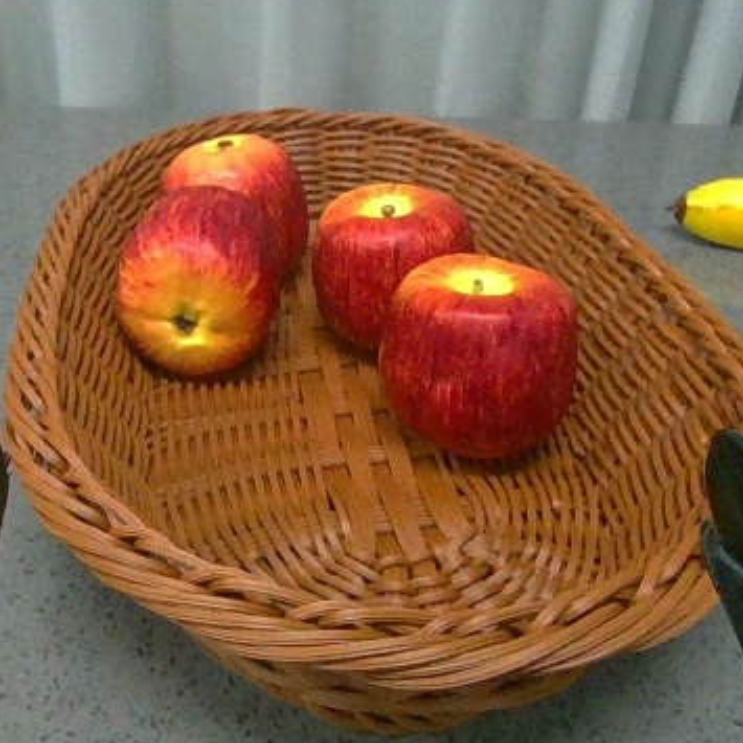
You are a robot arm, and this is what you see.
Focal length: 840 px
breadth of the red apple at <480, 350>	6.6 cm
